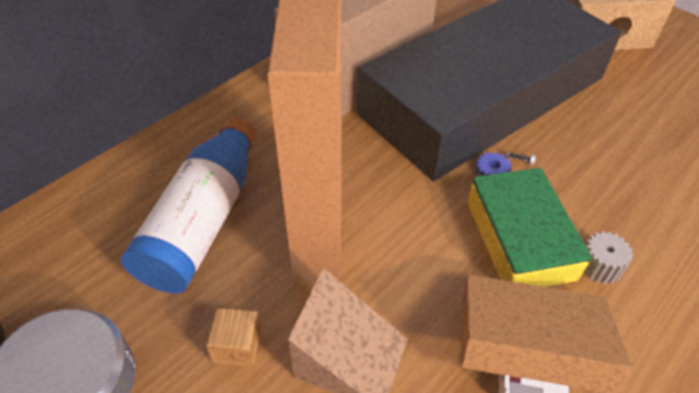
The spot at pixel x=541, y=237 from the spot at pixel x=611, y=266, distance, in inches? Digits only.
2.2
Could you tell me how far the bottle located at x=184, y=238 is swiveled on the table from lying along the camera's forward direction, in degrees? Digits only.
16
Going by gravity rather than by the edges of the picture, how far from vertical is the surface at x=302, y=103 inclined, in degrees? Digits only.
0
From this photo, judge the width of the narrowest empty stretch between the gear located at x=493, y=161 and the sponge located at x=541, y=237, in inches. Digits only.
0.5
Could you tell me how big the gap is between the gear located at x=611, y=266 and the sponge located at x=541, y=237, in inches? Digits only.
0.2
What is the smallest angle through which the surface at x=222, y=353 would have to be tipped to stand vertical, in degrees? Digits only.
2
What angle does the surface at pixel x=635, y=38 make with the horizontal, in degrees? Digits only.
90
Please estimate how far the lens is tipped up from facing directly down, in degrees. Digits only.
40
